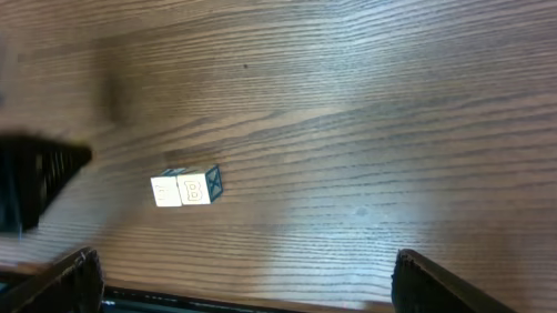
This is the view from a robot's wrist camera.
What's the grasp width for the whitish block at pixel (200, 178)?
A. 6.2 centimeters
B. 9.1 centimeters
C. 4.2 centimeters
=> C
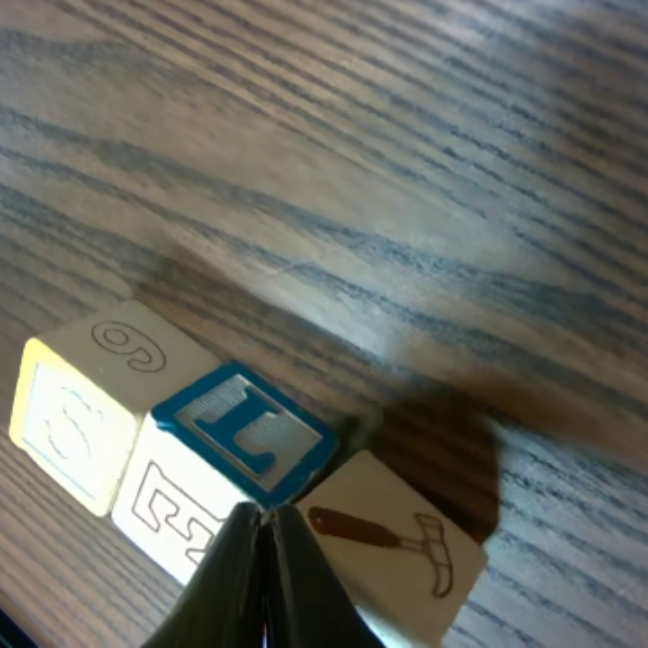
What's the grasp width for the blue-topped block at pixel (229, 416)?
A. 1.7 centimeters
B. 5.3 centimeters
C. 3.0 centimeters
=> C
